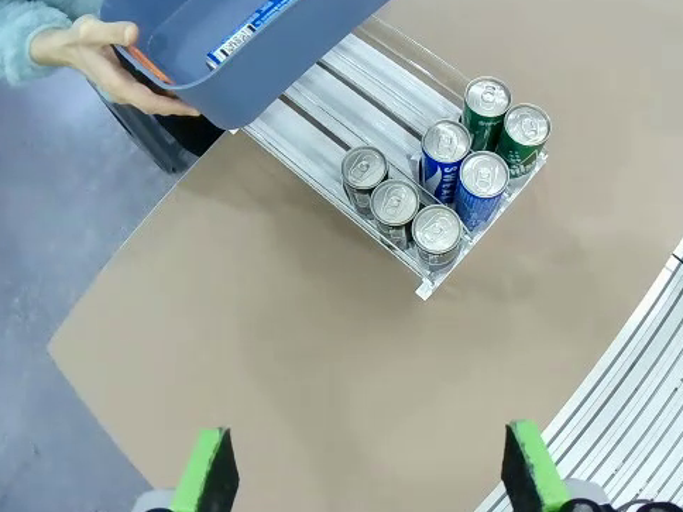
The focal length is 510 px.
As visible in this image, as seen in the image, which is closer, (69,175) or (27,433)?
(27,433)

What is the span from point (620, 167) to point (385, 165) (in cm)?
34.7

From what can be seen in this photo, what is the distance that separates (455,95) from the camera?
676mm

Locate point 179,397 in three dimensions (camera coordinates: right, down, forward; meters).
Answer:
(-0.218, 0.186, 0.639)

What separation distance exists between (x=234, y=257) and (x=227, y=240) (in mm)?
27

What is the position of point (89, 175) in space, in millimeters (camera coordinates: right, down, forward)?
(-963, -312, 1768)

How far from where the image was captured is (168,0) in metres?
0.535

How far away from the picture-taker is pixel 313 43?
473 millimetres

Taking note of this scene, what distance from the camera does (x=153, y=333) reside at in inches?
26.15

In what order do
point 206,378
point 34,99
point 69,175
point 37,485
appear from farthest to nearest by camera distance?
point 34,99, point 69,175, point 37,485, point 206,378

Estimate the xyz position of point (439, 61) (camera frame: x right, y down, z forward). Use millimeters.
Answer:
(139, -283, 692)

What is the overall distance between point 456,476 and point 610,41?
0.674m

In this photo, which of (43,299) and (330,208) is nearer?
(330,208)

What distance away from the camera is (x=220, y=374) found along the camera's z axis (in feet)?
2.093

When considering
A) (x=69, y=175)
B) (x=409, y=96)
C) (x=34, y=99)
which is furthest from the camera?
(x=34, y=99)

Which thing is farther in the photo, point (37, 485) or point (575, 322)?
point (37, 485)

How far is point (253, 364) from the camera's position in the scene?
2.084 feet

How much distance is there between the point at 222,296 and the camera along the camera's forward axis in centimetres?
66.1

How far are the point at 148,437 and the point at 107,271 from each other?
246mm

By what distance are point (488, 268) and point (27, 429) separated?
68.75 inches

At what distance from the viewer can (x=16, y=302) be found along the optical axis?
1677 mm

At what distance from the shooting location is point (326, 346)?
2.058 feet

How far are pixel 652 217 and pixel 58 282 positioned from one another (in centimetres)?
182.0
